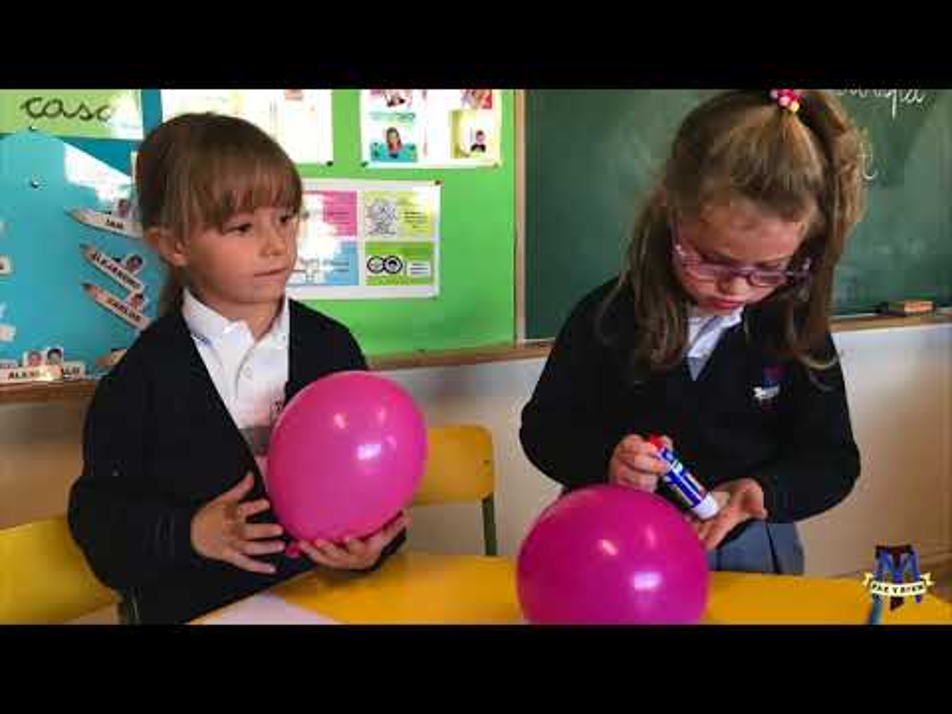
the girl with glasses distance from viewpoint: 1.5m.
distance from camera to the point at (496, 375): 2.1m.
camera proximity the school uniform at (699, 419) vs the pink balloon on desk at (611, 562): The pink balloon on desk.
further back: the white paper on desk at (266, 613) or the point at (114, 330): The point at (114, 330).
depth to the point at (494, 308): 2.0m.
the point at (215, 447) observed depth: 1.4m.
